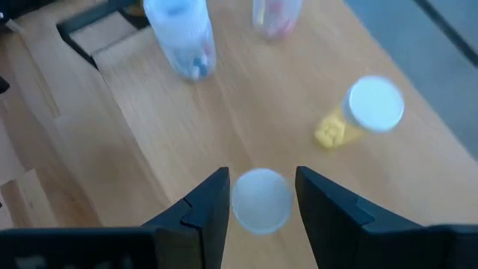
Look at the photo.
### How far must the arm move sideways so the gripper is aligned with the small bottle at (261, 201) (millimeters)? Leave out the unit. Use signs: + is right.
-4

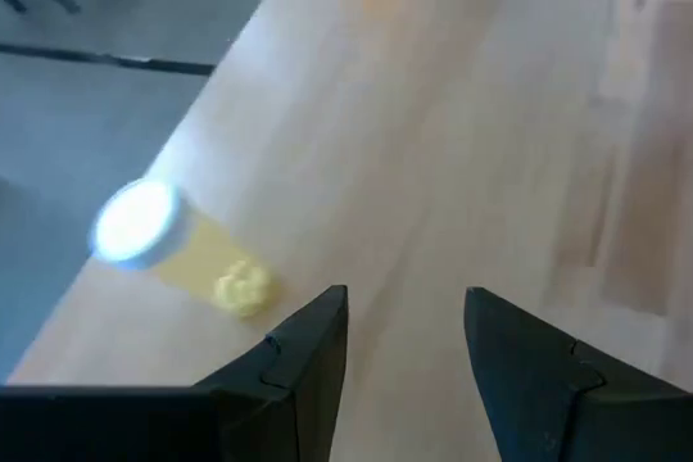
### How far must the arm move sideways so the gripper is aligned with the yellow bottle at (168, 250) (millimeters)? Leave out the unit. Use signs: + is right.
-67

